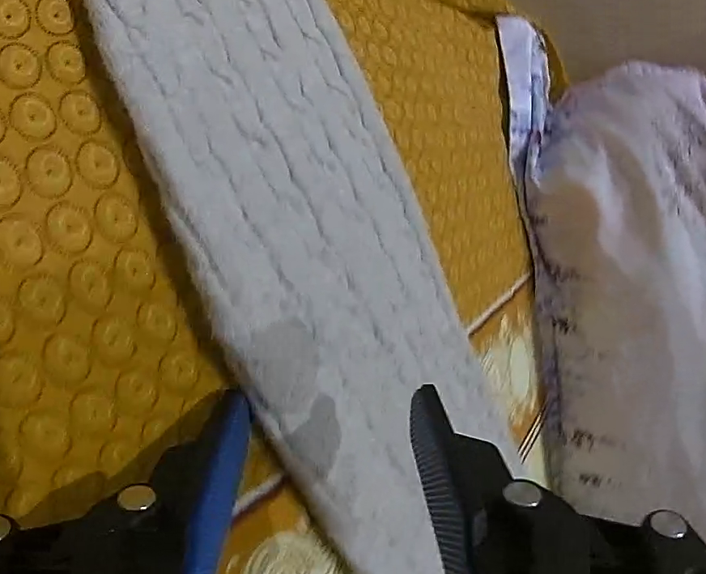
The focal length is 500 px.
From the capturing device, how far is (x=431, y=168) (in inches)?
8.90

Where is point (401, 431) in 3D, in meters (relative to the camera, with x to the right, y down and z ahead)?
(0.017, 0.051, 0.175)

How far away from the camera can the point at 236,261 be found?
0.128 meters

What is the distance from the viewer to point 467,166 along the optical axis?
0.842 ft

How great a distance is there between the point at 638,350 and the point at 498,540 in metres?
0.244

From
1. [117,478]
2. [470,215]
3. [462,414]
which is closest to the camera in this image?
[117,478]

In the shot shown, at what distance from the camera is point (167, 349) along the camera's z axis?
0.116 metres

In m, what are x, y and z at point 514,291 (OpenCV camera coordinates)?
(0.096, 0.002, 0.290)

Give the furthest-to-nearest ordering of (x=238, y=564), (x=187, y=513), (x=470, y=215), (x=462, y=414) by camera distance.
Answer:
(x=470, y=215) → (x=462, y=414) → (x=238, y=564) → (x=187, y=513)

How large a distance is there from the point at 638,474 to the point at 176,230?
0.311 meters

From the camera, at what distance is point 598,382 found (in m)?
0.286

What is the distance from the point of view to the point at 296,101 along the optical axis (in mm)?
153

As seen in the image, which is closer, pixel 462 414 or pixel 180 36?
pixel 180 36

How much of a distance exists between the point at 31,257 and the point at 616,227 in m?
0.295

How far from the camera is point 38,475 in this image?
87 millimetres

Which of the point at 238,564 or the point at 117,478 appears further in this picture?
the point at 238,564

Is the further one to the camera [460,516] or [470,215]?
[470,215]

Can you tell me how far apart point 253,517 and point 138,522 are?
6.5cm

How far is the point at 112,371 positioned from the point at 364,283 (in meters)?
0.089

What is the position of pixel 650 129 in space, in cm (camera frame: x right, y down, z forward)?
(20.1, -10.4, 28.6)

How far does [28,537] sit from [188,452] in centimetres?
3.6

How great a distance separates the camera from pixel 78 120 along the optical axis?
3.92 inches

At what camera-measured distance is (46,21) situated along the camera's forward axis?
9.1cm
